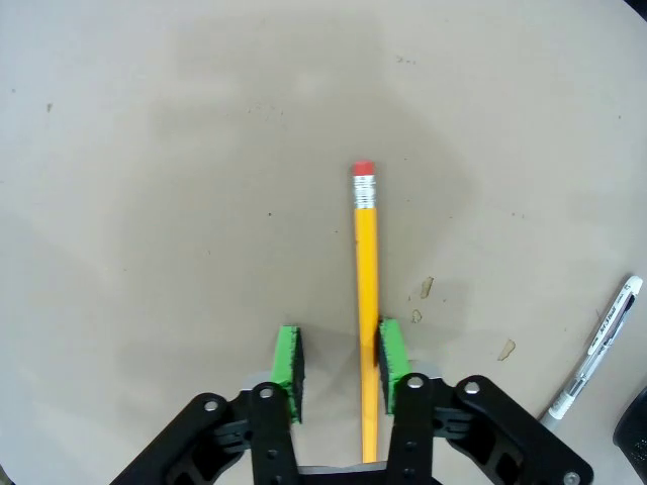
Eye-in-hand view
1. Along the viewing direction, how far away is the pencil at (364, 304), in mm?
147 mm from the camera.
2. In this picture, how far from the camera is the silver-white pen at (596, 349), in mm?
155 mm from the camera.
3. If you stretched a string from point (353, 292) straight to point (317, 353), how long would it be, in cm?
Estimated: 3.4 cm.
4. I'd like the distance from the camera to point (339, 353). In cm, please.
The depth is 16.2 cm.
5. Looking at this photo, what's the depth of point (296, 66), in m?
About 0.125 m.
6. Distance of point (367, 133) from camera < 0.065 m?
no
